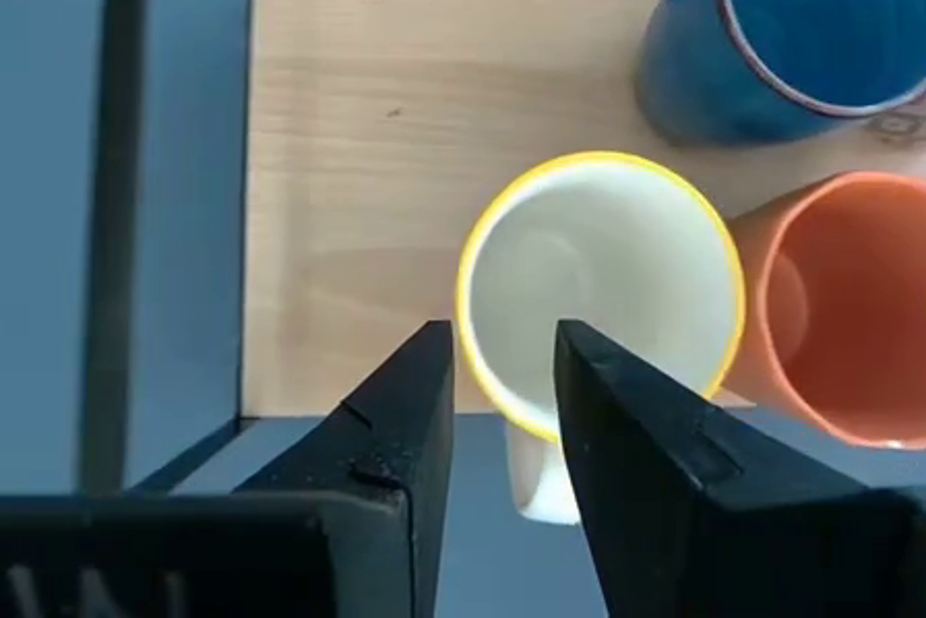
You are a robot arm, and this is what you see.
the white yellow-rimmed mug at (600, 296) forward offset from the gripper tips along the gripper's axis:
16.1 centimeters
fingertip-to-white yellow-rimmed mug at (600, 296) lateral offset:
5.0 centimeters right
